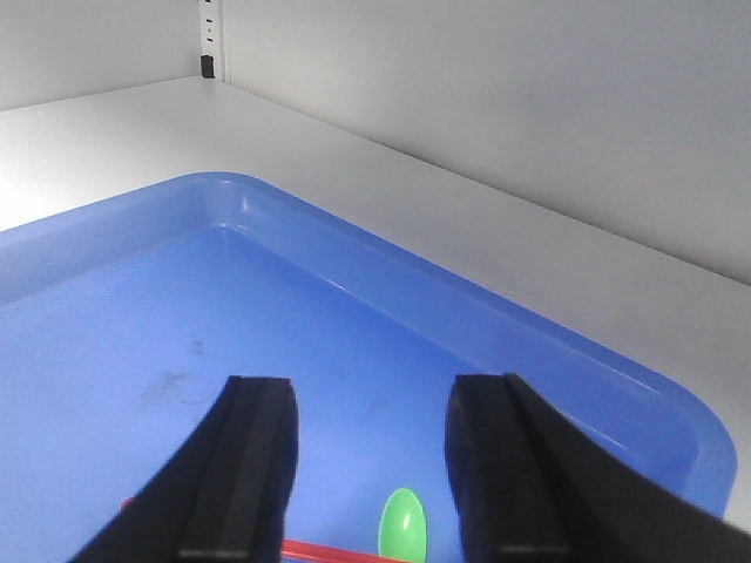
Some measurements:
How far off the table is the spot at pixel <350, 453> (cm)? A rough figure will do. 0
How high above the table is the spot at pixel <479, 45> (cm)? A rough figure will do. 10
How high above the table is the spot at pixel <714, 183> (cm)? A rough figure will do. 6
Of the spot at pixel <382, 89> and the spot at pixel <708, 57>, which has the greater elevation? spot at pixel <708, 57>
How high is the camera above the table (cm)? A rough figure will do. 20
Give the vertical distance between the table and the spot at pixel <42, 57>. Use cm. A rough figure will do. 4
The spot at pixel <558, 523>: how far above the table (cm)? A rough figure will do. 13
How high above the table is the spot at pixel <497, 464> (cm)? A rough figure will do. 13
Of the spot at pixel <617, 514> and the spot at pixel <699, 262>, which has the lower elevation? spot at pixel <699, 262>
